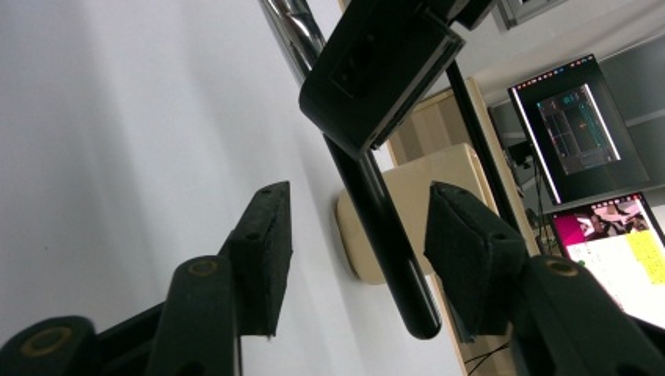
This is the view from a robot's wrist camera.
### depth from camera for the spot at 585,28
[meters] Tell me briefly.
About 1.22 metres.

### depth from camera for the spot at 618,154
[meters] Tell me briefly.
About 1.45 metres.

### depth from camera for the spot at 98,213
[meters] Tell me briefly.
About 0.12 metres.

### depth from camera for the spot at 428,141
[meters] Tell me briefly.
About 1.47 metres.

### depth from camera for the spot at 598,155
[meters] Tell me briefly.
About 1.49 metres.

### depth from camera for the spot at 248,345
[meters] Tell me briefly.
About 0.16 metres.

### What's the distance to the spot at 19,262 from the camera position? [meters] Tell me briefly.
Maybe 0.10 metres.

